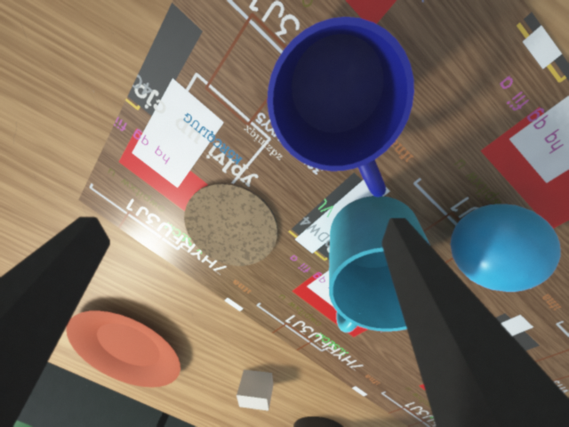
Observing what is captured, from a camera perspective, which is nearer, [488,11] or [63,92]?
[488,11]

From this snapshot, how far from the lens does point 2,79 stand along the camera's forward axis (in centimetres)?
25.0

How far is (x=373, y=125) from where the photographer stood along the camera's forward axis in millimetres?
188

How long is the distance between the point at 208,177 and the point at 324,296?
18.1 cm

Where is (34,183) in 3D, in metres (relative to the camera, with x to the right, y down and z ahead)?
(-0.269, -0.032, 0.303)

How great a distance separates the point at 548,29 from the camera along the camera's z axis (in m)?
0.178

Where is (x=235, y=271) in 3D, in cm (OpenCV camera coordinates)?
(-5.6, 6.6, 32.0)

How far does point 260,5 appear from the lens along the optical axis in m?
0.193

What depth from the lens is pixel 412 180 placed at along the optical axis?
0.778 ft

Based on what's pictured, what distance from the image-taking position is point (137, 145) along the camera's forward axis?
260 mm

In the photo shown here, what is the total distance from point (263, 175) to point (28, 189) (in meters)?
0.266

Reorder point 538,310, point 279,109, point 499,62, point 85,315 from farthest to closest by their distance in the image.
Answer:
1. point 85,315
2. point 538,310
3. point 499,62
4. point 279,109

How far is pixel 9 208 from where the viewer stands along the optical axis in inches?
12.86

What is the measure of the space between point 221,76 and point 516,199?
0.258 meters

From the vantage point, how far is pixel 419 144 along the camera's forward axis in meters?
0.222

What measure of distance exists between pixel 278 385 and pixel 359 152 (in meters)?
0.394

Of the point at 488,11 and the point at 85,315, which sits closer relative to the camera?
the point at 488,11
